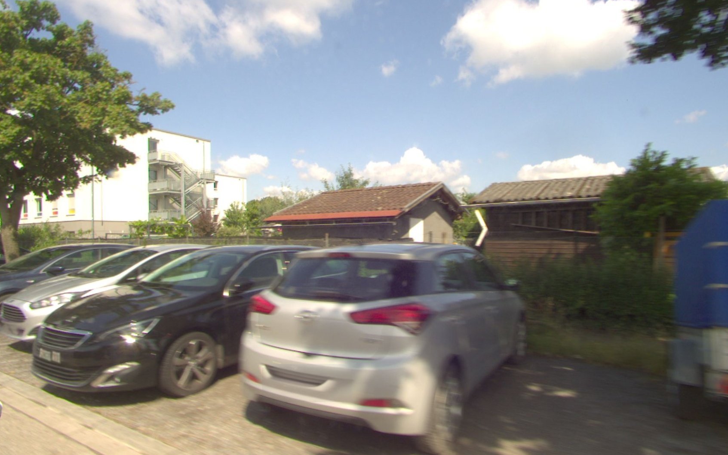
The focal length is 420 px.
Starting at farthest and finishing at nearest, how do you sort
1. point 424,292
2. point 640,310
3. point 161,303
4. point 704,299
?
point 640,310 > point 161,303 > point 704,299 > point 424,292

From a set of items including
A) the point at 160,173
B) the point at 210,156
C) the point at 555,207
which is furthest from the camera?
the point at 210,156

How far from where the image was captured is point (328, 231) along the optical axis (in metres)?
13.1

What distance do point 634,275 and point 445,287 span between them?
5534 mm

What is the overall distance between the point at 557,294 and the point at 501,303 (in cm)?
405

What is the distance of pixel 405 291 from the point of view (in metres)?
2.95

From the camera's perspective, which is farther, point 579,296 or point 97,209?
point 97,209

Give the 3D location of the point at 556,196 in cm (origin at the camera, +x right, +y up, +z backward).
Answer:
(459, 71, -998)

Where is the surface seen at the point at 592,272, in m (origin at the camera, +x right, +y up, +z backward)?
(4.13, -0.77, -7.48)

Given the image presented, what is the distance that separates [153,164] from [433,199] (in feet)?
122

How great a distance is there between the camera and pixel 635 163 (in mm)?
8216

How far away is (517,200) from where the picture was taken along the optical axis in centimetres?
1045

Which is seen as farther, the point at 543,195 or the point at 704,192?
the point at 543,195

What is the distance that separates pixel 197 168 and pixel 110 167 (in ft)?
124

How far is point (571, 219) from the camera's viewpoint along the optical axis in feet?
32.1

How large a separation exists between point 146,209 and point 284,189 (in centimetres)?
2829

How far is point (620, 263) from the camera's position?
24.7 ft

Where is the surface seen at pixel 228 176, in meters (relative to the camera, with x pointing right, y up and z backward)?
(-23.80, 8.53, -75.06)

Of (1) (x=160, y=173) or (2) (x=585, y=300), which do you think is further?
(1) (x=160, y=173)

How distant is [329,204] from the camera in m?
14.5

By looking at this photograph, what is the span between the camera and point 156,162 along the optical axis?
137 feet

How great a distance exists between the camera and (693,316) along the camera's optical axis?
374 cm

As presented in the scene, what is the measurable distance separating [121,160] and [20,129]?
8.06 feet
